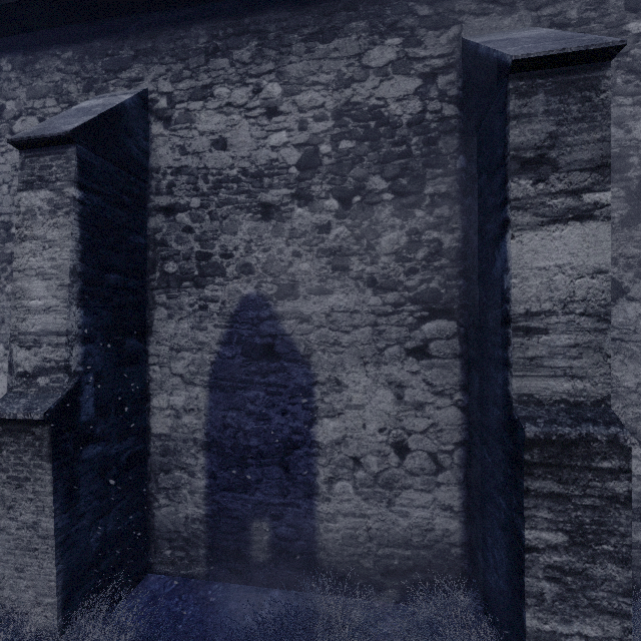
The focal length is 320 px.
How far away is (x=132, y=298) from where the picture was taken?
3.70 metres

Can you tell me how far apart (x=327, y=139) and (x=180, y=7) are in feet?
8.23

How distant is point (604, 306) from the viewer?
2160 mm

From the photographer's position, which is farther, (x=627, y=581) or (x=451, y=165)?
(x=451, y=165)

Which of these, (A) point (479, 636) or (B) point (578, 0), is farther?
(B) point (578, 0)

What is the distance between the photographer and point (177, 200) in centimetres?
386

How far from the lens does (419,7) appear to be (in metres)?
3.42

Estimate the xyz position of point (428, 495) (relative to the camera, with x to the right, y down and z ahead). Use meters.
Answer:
(1.13, 1.84, 3.38)

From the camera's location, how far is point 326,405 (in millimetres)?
3555

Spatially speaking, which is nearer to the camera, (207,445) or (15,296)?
(15,296)

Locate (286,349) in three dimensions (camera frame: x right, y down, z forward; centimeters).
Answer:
(-38, 32, 363)

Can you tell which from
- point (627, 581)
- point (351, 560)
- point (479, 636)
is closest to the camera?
point (627, 581)

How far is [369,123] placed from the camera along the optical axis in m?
3.50

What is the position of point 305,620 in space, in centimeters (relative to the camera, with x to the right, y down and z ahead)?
(-13, 269, 288)

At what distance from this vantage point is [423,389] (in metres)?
3.39

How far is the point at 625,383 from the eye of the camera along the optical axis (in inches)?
121

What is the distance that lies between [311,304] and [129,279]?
2.10 m

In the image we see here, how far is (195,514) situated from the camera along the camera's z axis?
150 inches

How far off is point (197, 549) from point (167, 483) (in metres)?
0.85

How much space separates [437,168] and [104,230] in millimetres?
3522

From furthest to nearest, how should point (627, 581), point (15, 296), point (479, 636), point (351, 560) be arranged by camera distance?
point (351, 560) → point (15, 296) → point (479, 636) → point (627, 581)

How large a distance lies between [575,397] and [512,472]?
68 centimetres

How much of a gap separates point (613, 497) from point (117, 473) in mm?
4315
